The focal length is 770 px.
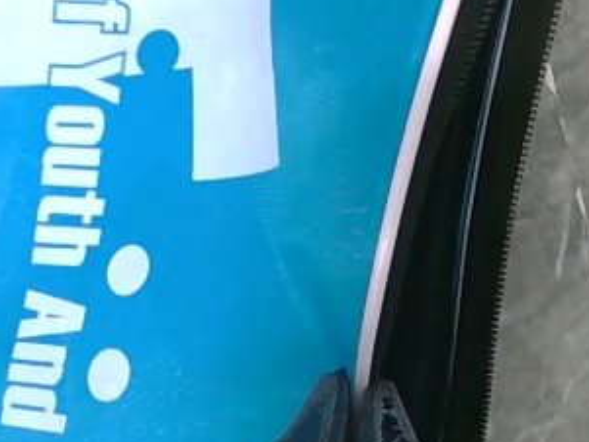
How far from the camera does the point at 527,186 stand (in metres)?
0.241

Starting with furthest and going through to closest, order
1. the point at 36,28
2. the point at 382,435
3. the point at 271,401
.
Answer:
the point at 36,28 > the point at 271,401 > the point at 382,435

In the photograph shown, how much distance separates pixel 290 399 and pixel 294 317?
0.017 metres

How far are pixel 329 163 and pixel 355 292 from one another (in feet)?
0.086

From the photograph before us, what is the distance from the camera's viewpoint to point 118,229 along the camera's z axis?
0.167 meters

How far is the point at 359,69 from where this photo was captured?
0.510 feet

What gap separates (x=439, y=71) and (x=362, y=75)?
1.6cm

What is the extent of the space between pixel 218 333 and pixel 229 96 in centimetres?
4.9

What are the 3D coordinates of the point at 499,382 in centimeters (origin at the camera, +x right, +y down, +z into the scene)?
(6.8, 5.4, 24.6)

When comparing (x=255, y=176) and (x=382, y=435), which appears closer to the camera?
(x=382, y=435)

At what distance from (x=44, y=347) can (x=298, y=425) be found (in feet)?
0.253

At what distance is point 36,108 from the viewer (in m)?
0.174

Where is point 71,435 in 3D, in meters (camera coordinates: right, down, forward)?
(-0.047, 0.045, 0.164)

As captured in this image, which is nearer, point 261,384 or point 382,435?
point 382,435

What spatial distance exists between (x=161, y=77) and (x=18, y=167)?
0.036 metres

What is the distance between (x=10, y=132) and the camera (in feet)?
0.573

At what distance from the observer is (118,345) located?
0.164 meters

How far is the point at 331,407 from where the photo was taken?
12.1 cm

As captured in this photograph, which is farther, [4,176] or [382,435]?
[4,176]

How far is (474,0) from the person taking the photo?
15.0 centimetres

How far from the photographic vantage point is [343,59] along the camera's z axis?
0.515ft

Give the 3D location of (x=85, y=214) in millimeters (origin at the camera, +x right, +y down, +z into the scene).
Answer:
(-44, -1, 169)

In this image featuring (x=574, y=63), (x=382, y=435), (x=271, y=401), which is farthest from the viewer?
(x=574, y=63)
